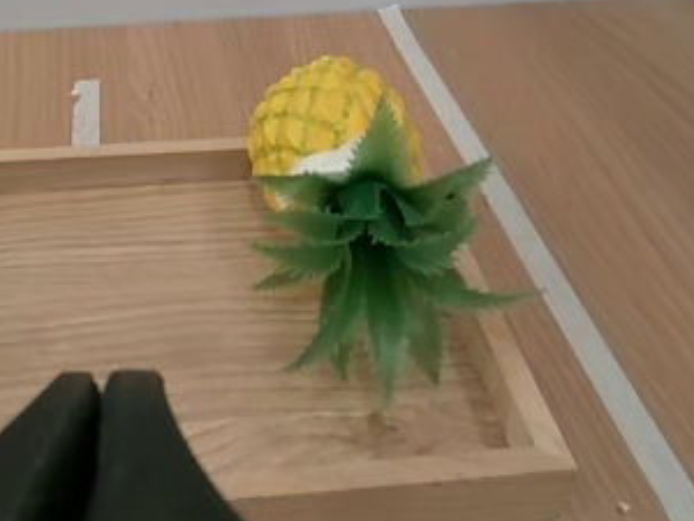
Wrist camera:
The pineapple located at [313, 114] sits 28.8 centimetres from the camera.
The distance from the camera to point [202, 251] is 31.5 centimetres.
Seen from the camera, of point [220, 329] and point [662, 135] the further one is point [662, 135].
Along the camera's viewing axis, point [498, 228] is 35.3 centimetres out.
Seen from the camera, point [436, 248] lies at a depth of 25.6 centimetres.
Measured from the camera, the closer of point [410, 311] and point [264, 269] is point [410, 311].
